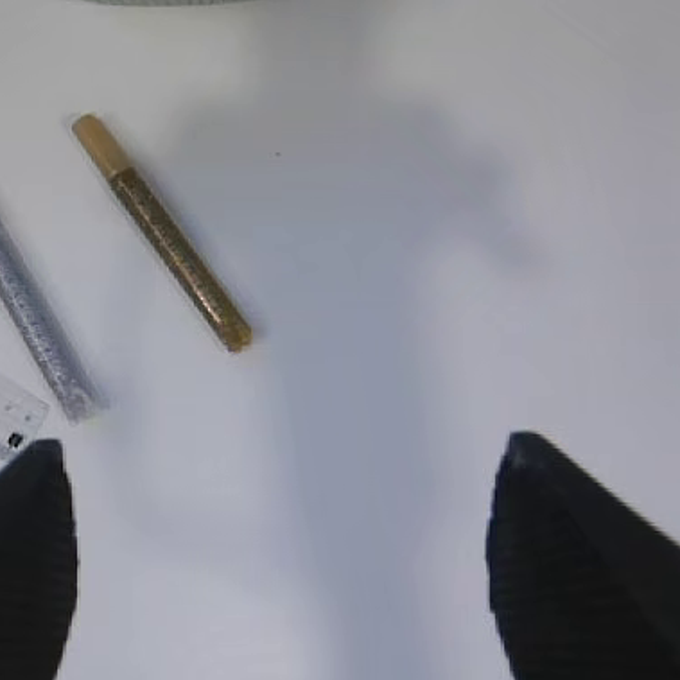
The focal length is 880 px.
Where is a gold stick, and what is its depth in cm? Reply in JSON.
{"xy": [216, 305], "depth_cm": 39.3}
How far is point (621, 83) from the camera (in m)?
0.417
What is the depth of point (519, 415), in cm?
39.8
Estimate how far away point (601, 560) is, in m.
0.085
